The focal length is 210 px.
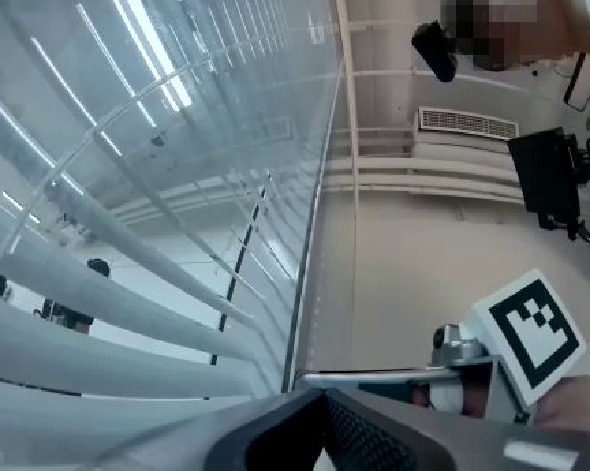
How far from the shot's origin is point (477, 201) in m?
1.716

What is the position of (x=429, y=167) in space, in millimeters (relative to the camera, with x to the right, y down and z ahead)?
(1000, -559, 1396)

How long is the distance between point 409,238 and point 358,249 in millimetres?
446

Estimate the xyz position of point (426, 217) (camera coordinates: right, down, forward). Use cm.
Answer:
(117.0, -19.8, 166.8)

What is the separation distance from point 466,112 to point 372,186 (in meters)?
0.934

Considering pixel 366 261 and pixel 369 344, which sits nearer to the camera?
pixel 369 344

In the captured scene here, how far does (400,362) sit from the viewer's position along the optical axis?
1.025 metres

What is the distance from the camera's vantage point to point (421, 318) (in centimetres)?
116.0

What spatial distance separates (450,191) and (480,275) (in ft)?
2.400

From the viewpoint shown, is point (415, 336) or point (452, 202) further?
point (452, 202)

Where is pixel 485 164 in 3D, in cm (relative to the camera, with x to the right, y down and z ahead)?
(153.8, -67.1, 132.3)

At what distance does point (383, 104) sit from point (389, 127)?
0.711 ft

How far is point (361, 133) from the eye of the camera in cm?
166.4

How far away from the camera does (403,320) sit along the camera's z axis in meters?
1.178

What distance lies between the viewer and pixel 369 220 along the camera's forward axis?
1.748 m

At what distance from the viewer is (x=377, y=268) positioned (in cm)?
144.4

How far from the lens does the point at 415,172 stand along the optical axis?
5.056ft

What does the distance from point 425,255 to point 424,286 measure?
268mm

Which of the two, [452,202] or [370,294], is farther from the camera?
[452,202]

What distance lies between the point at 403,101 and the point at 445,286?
59.12 inches

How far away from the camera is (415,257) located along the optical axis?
144.6 centimetres
